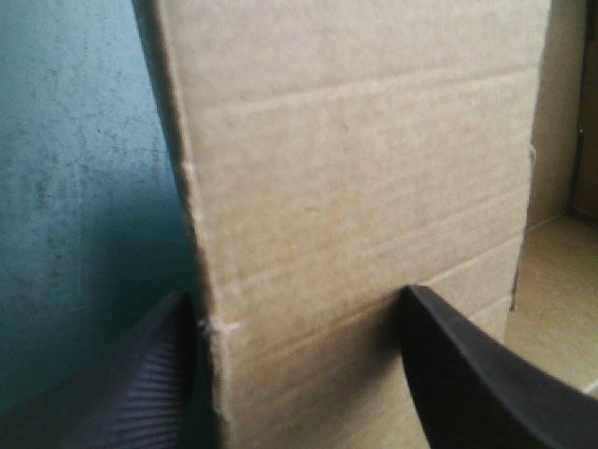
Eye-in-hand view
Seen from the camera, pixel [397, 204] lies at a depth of 11.0 cm.
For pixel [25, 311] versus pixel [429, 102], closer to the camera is pixel [429, 102].
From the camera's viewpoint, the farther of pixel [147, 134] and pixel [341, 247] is pixel [147, 134].
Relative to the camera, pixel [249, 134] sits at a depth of 8.5 cm.
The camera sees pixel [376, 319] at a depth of 11.6 cm.
